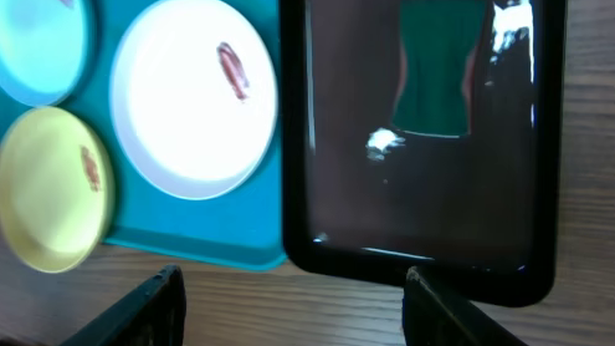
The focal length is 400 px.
### Does a forward translation of 700 mm carry the gripper's fingertips past the point level with the white plate @ (194,116)? True or false?
True.

### Which sideways direction should the gripper take to stay clear of the white plate @ (194,116)?
Right.

